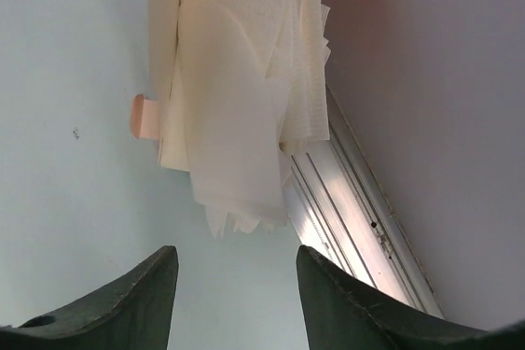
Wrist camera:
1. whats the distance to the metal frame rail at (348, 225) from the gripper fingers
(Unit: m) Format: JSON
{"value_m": 0.160}
